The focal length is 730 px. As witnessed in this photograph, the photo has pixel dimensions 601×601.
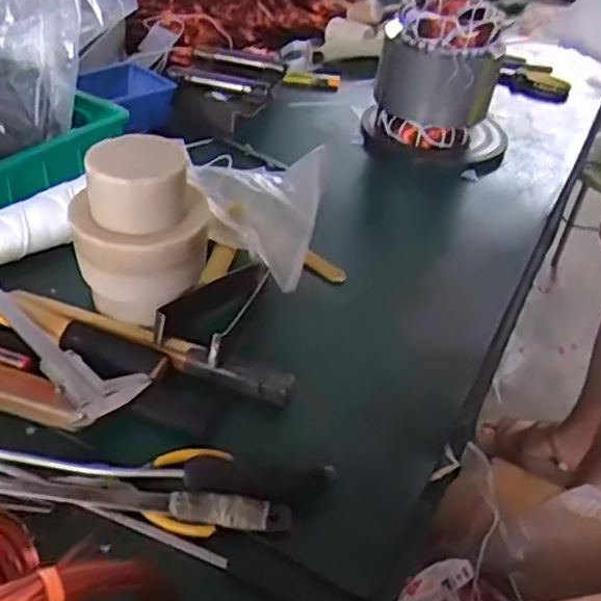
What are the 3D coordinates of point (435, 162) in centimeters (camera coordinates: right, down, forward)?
(18.6, -19.1, 101.2)

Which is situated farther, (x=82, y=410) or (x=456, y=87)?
(x=456, y=87)

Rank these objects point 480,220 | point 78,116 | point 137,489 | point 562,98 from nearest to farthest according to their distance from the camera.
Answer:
point 137,489
point 78,116
point 480,220
point 562,98

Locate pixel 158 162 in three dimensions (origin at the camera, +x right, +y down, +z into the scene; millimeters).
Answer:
(-109, -106, 556)

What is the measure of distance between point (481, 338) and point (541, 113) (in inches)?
17.97

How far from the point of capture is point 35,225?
695 millimetres

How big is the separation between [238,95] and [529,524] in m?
0.699

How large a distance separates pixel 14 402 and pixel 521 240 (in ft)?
2.095

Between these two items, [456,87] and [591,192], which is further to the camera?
[591,192]

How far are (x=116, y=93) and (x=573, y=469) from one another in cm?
122.6

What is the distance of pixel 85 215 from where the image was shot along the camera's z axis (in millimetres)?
572

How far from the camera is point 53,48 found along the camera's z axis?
2.382 feet

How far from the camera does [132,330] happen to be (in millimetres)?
600

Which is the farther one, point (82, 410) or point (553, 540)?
point (553, 540)

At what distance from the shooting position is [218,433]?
0.526 metres

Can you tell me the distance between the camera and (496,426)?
1.671 m

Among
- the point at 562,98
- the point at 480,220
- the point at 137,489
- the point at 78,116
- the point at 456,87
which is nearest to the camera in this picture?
the point at 137,489

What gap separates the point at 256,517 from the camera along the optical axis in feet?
1.609

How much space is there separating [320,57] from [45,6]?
0.588 meters

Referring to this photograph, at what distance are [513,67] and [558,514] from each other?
0.728m

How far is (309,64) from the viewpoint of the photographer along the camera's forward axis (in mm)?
1200

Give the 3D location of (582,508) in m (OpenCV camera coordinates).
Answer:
(0.360, 0.266, 0.943)

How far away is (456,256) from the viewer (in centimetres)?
94.4
